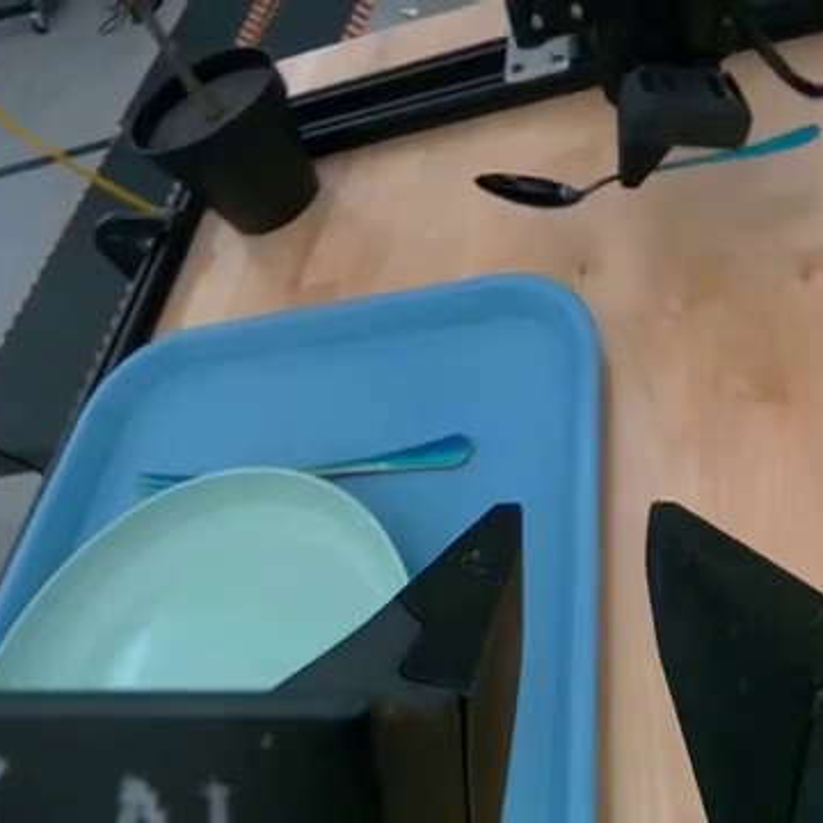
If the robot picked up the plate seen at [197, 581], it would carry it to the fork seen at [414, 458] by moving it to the right in the frame.
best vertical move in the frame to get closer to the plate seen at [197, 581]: down
